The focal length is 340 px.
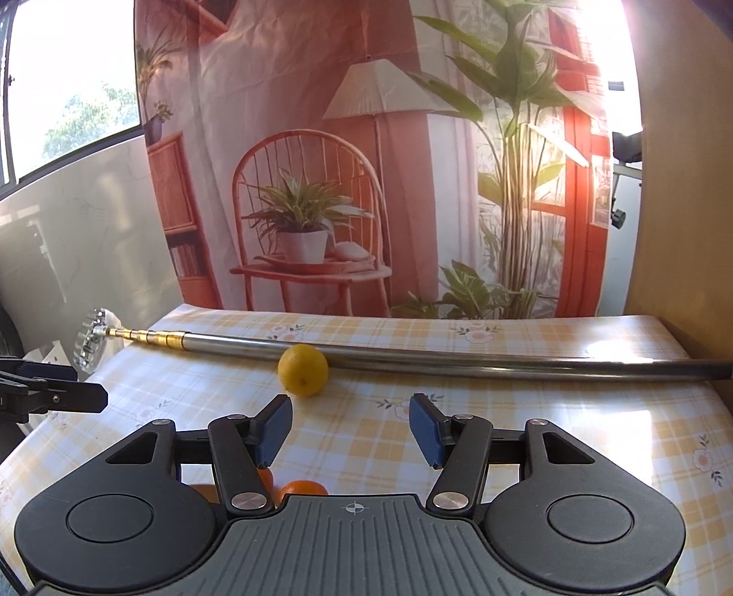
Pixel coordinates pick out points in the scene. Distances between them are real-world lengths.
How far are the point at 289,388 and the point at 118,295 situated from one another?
1214 millimetres

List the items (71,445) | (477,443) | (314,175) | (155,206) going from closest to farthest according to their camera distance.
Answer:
1. (477,443)
2. (71,445)
3. (314,175)
4. (155,206)

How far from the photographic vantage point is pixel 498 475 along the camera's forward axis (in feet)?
0.761

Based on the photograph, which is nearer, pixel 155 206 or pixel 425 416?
pixel 425 416

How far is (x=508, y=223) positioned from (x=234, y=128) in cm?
67.9

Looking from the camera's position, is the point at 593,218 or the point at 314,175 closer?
the point at 593,218

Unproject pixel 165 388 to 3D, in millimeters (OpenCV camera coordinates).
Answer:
(-252, 91, 410)

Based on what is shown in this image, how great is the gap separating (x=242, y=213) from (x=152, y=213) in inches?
21.78

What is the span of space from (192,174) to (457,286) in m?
0.765

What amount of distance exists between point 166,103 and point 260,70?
0.342 meters

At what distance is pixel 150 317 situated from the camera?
4.127 ft

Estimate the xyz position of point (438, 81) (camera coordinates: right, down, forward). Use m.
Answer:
(0.169, -0.467, 0.534)

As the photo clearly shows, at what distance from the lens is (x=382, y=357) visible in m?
0.382

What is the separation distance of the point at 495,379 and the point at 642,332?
0.277 meters

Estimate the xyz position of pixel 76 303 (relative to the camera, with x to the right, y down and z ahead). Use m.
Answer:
(-1.133, -0.073, 1.076)

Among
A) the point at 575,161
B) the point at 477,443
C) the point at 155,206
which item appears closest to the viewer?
the point at 477,443

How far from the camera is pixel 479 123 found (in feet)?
1.814

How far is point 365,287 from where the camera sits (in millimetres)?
830

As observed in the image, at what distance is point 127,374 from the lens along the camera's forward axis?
450mm

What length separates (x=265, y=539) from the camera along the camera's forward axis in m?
0.047

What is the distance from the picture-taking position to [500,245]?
0.660 m

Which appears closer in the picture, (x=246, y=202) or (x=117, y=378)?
(x=117, y=378)

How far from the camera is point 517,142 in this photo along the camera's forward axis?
21.30 inches
